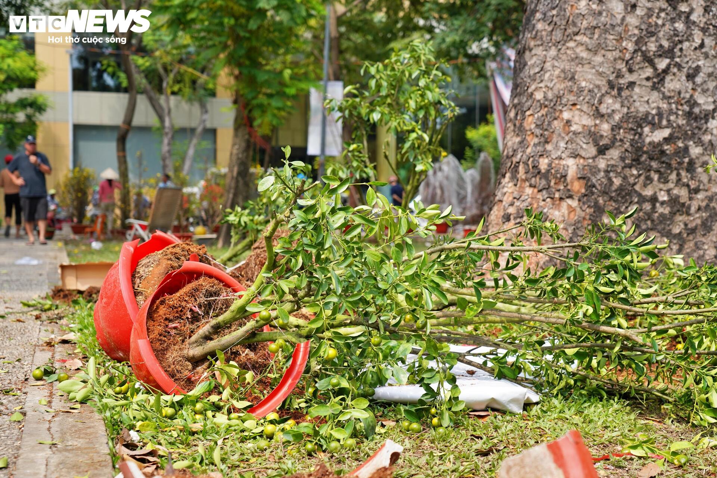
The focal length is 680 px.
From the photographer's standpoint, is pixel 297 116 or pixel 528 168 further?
pixel 297 116

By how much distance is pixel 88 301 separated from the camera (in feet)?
17.6

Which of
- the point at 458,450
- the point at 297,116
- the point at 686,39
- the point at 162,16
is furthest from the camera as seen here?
the point at 297,116

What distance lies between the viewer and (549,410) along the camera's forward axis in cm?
304

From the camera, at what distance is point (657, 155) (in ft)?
14.3

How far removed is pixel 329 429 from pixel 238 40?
9.74 metres

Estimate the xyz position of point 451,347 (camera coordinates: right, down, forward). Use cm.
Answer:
(52, 61, 381)

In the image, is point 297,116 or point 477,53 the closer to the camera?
point 477,53

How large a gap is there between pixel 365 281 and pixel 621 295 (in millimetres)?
1305

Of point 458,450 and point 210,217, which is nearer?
point 458,450

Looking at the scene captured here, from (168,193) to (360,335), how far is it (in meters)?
9.04

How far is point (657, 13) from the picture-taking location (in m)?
4.38

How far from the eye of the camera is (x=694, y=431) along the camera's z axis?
112 inches

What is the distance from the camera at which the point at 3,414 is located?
2.72 meters

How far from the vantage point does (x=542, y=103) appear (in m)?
4.61

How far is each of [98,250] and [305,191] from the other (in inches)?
408

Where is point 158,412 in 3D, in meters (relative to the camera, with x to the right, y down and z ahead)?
(-0.77, 0.67, 2.62)

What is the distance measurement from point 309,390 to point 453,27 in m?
13.2

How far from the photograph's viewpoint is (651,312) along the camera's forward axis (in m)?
2.80

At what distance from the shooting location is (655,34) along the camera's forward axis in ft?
14.4

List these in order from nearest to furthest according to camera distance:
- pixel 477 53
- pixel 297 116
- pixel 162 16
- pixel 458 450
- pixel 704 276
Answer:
pixel 458 450 < pixel 704 276 < pixel 162 16 < pixel 477 53 < pixel 297 116

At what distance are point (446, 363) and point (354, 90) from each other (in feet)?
8.12

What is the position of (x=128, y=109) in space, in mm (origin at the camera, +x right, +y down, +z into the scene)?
(-5589, -3141, 16516)
